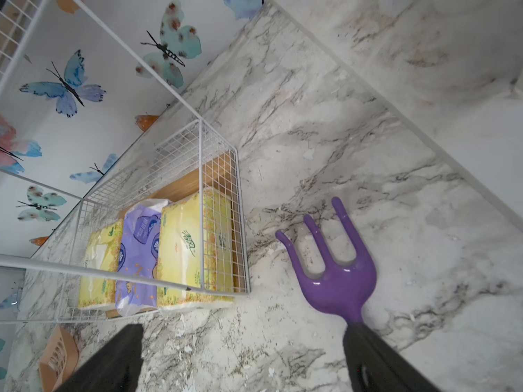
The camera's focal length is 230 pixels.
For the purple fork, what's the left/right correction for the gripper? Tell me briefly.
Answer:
About 88 millimetres to the right.
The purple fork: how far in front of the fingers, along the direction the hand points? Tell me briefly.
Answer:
Something like 93 millimetres.
